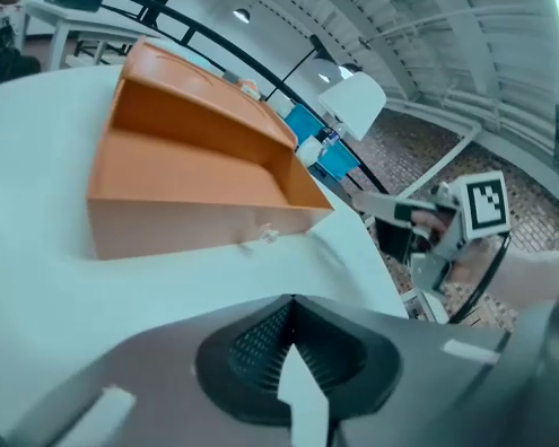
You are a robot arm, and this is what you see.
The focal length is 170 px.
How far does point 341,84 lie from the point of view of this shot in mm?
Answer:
431 millimetres
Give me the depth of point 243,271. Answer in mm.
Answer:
140 millimetres
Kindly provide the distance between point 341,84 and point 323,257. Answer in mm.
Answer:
556 millimetres
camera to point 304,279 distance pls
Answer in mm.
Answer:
185 millimetres
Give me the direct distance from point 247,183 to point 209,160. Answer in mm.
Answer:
57 millimetres
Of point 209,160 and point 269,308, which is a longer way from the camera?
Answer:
Point 209,160
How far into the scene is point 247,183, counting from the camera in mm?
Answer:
223 millimetres
